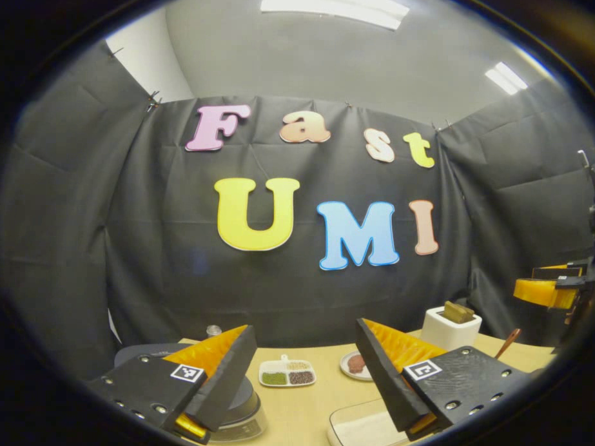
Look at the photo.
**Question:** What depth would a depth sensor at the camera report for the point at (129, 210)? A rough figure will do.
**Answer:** About 777 mm

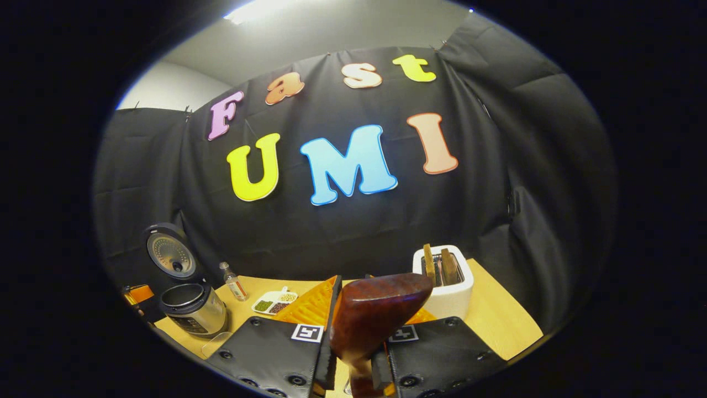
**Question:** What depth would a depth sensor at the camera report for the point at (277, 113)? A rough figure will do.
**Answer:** About 669 mm

